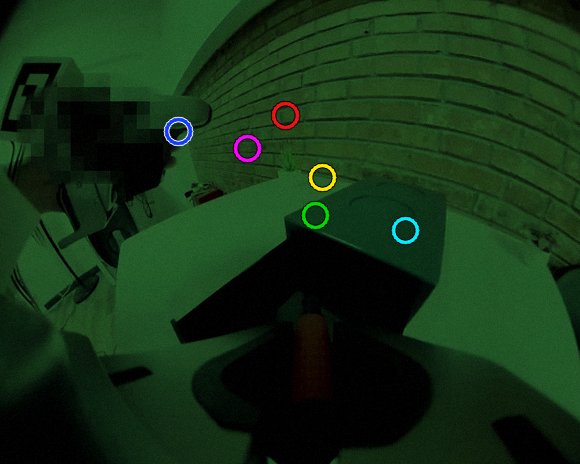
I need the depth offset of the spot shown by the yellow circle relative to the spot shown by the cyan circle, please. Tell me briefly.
42.0 cm more distance.
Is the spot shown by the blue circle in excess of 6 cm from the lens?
yes
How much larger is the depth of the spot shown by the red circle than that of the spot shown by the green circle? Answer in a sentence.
The spot shown by the red circle is 38.4 cm farther back.
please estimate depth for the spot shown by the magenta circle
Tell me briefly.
81.9 cm.
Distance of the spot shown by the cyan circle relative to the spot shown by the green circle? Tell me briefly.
Close to 9.0 cm.
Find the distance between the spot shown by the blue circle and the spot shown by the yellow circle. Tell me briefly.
Around 47.2 cm.
